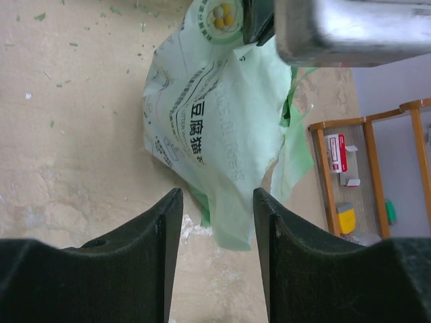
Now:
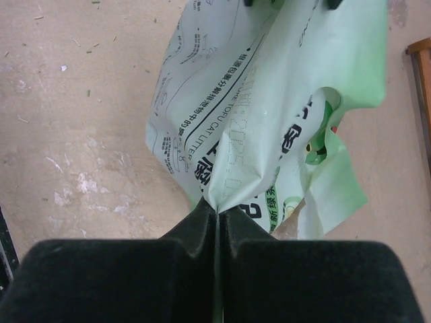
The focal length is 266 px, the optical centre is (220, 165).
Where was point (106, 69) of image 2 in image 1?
[75, 104]
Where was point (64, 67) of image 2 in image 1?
[28, 95]
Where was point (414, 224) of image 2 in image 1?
hidden
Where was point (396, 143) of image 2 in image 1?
[306, 195]
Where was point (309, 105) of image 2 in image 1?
hidden
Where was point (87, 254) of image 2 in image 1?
on the gripper
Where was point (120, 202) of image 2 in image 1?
[70, 239]
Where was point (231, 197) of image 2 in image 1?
moved
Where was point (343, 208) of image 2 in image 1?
hidden
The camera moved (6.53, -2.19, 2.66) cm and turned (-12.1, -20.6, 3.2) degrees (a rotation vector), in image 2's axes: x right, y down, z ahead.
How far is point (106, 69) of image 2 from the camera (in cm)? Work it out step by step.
Same point in image 1: (75, 104)
Lens distortion: small
Without the rotation = (75, 104) rotated by (12.1, 20.6, -3.2) degrees = (173, 57)
Disparity in x = 173 - 106 = 67 px
Pixels from centre = 173 - 220 = -47 px
Depth = (focal length · move right - pixels from centre · move ahead) / disparity = (266 · 6.53 - (-47) · 2.66) / 67 = (1736.98 - (-125.02)) / 67 = 1862 / 67 = 27.8 cm
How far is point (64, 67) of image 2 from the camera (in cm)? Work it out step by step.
Same point in image 1: (28, 95)
Lens distortion: small
Without the rotation = (28, 95) rotated by (12.1, 20.6, -3.2) degrees = (135, 56)
Disparity in x = 135 - 64 = 71 px
Pixels from centre = 135 - 220 = -85 px
Depth = (focal length · move right - pixels from centre · move ahead) / disparity = (266 · 6.53 - (-85) · 2.66) / 71 = (1736.98 - (-226.1)) / 71 = 1963.08 / 71 = 27.6 cm
